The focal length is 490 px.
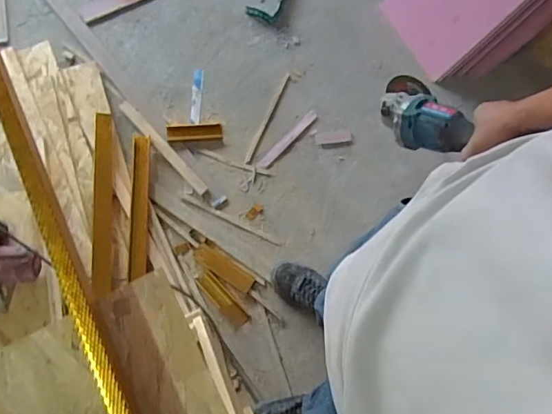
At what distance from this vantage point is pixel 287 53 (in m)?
1.55

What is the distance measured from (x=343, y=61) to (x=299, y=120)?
0.26 m

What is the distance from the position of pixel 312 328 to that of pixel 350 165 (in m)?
0.48

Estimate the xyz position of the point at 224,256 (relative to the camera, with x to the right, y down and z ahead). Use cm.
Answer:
(-14.4, 13.2, 133.9)

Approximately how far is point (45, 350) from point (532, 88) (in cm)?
161.1

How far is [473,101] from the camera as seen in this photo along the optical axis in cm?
161.8

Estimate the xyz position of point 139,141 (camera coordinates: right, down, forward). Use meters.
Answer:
(-0.405, -0.195, 1.394)

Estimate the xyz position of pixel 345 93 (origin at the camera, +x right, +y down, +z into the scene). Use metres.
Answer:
(0.211, -0.354, 1.515)

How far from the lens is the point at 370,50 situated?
156.5 centimetres

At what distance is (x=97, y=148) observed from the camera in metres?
1.36

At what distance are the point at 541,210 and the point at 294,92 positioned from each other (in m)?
1.32

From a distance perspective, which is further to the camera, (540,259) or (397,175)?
(397,175)

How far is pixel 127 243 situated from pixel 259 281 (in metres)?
0.38

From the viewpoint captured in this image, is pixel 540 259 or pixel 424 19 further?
pixel 424 19

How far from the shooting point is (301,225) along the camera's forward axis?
1.37 meters

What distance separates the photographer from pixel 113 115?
139.5cm

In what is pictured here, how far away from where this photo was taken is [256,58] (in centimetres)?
152.4

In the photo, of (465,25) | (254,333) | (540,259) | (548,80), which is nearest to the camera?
(540,259)

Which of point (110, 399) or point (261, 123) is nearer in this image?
point (110, 399)

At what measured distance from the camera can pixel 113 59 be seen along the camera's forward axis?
1513mm

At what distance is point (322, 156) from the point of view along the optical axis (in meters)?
1.46

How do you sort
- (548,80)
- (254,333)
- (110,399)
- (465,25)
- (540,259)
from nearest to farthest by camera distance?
1. (540,259)
2. (110,399)
3. (254,333)
4. (465,25)
5. (548,80)

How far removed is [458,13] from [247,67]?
0.64 m
